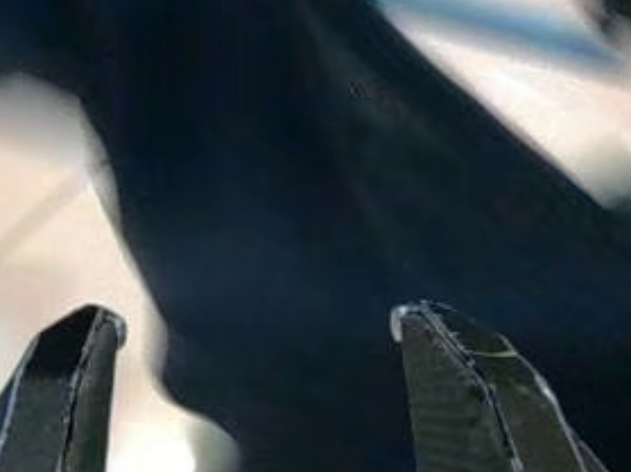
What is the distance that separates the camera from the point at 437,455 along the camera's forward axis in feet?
0.311

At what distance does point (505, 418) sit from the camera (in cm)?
8.6

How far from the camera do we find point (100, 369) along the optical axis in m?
0.094

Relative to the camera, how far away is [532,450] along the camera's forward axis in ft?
0.271

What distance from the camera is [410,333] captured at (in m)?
0.114

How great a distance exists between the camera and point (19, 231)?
3.000 ft

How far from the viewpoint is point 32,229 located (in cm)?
91.8

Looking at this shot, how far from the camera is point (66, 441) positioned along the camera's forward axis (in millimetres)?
80
